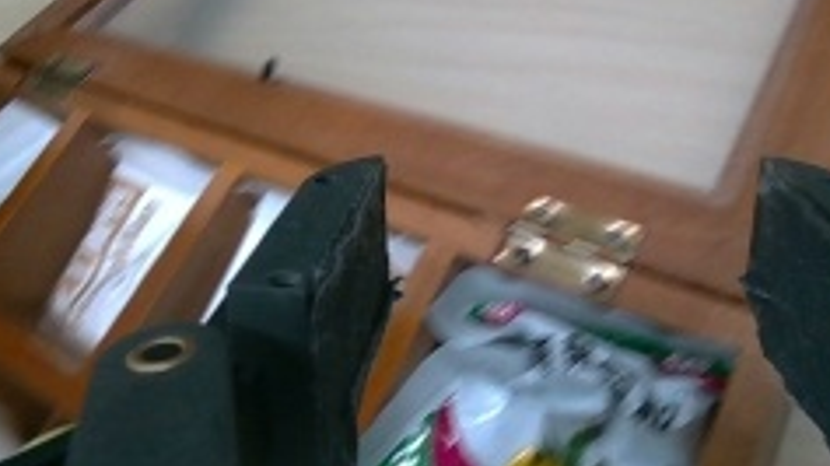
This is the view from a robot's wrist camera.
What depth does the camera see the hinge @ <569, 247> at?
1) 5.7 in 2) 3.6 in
1) 5.7 in
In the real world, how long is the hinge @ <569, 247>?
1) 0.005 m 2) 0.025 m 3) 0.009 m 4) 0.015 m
2) 0.025 m
